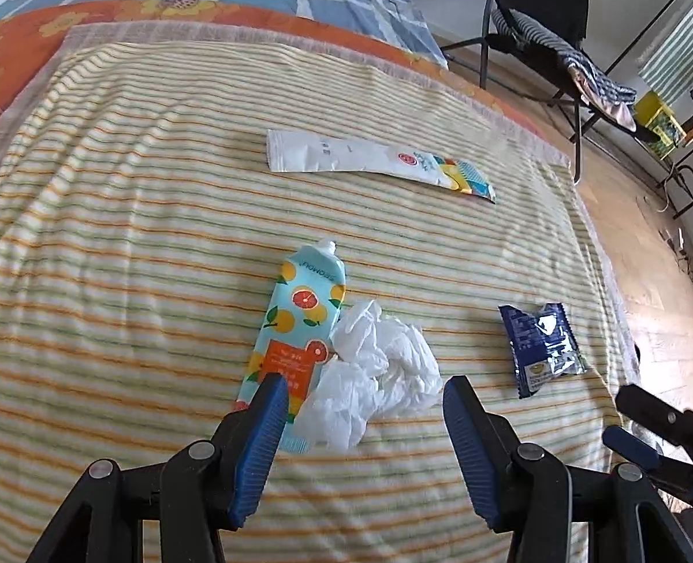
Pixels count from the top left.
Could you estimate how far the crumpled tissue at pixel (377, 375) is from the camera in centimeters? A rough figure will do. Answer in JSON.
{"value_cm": 15}
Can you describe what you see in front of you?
My gripper is over a striped cloth holding a light-blue tube with a citrus pattern, a crumpled white tissue, a long white tube-like item and a small dark-blue packet, with a chair and wooden floor in the background.
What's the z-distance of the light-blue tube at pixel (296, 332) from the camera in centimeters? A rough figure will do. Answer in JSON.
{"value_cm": 15}
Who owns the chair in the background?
I can't tell from the image.
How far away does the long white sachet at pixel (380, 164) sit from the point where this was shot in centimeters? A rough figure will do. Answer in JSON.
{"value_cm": 21}
